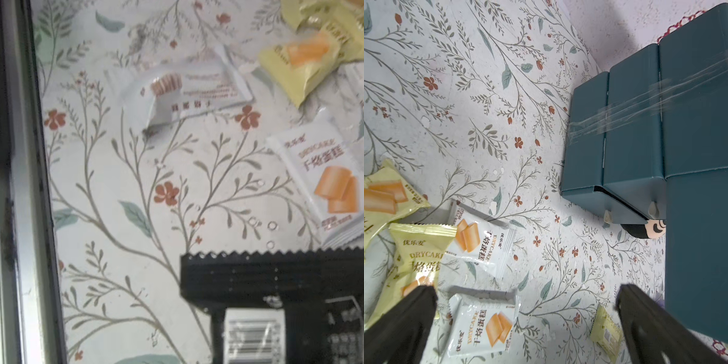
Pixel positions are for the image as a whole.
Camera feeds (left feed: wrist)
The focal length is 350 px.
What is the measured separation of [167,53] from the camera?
29.4cm

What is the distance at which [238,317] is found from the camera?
0.08 metres

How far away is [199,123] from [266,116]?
0.05 meters

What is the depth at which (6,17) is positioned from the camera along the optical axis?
321 mm

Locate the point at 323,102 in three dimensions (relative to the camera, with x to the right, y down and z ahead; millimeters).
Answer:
(109, -58, 255)

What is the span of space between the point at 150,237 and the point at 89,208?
4.2 centimetres

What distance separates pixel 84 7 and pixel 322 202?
0.25 metres

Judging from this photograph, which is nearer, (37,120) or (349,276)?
(349,276)

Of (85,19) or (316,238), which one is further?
(85,19)

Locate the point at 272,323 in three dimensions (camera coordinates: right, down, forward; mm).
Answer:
(21, 31, 78)

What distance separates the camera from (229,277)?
85 mm

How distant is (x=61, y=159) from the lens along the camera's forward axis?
0.26 meters

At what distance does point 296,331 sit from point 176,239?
0.15m

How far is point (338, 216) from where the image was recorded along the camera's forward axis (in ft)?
0.65

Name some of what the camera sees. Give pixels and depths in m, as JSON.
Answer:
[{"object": "black pkt", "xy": [277, 277], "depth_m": 0.083}]

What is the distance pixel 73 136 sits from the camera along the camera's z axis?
0.27 metres

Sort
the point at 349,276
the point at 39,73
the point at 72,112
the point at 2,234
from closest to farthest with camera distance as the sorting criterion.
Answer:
the point at 349,276 < the point at 2,234 < the point at 72,112 < the point at 39,73

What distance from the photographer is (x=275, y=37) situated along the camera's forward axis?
29.1 centimetres
